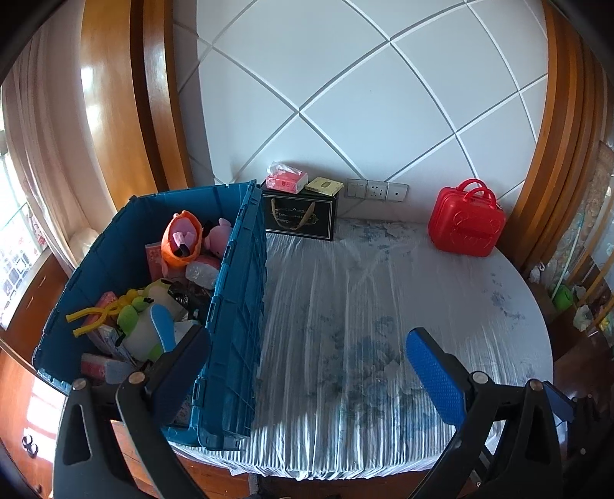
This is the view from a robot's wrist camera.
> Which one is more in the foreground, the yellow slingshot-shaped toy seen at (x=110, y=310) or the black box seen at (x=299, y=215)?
Closer: the yellow slingshot-shaped toy
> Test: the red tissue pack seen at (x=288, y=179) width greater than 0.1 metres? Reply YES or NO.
YES
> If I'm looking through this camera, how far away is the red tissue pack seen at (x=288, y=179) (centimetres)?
The red tissue pack seen at (x=288, y=179) sits about 75.1 centimetres away.
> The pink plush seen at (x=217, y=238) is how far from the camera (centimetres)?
The pink plush seen at (x=217, y=238) sits about 55.1 centimetres away.
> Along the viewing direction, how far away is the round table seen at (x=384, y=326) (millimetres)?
About 611 millimetres from the camera.
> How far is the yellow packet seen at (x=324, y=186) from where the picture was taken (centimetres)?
Its depth is about 80.8 centimetres.
